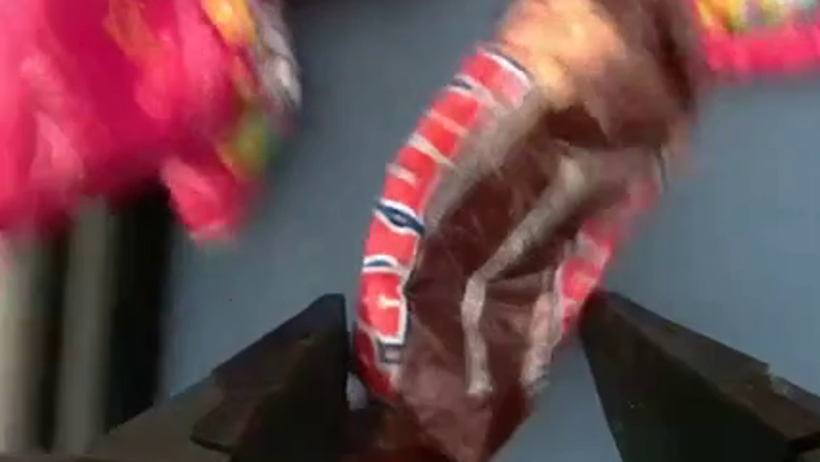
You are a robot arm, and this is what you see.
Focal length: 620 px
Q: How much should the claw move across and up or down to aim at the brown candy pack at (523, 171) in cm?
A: Move the gripper 0 centimeters right and 3 centimeters up.
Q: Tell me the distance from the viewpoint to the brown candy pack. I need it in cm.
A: I'd estimate 9 centimeters.
